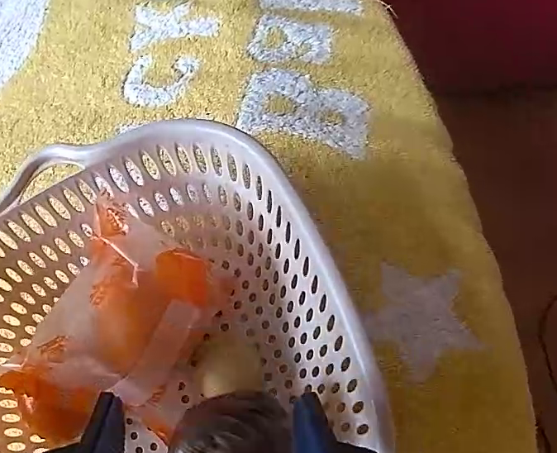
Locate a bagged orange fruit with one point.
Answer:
[119,317]

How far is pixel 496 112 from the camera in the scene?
1.072 metres

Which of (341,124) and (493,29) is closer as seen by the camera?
(341,124)

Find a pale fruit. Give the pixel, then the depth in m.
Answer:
[229, 362], 0.191 m

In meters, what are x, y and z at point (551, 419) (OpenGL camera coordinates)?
(0.504, -0.324, -0.773)

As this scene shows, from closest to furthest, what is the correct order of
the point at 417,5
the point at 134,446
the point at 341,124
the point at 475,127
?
the point at 134,446 → the point at 341,124 → the point at 417,5 → the point at 475,127

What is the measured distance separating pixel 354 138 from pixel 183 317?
0.423 feet

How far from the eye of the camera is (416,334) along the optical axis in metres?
0.210

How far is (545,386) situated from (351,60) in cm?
78.1

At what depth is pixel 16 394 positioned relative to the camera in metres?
0.185

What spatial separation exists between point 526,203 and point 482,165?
124 millimetres

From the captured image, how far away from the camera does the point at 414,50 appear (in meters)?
1.015

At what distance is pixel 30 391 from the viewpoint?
7.09 inches

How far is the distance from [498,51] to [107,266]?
106.6cm

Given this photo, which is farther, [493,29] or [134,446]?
[493,29]

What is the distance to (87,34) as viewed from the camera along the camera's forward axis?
1.060ft

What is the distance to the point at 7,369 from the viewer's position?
187mm

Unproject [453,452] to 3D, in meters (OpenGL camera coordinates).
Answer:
(0.076, -0.090, -0.188)

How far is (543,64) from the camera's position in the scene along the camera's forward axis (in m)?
1.018
